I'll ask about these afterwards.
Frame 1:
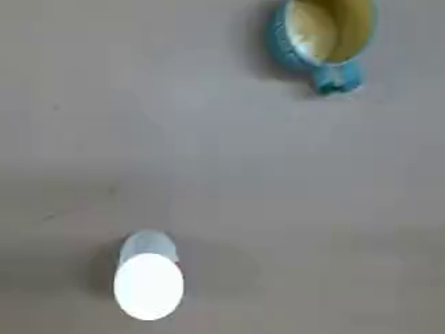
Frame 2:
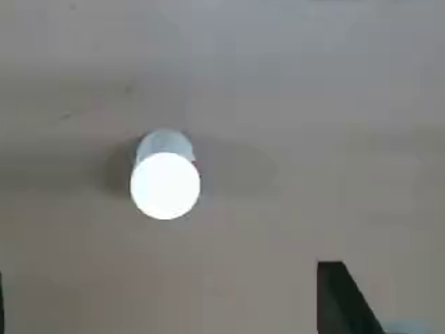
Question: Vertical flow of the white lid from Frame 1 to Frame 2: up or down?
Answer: up

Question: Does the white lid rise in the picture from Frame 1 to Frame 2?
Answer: yes

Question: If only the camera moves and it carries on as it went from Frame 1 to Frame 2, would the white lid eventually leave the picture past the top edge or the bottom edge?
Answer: the top edge

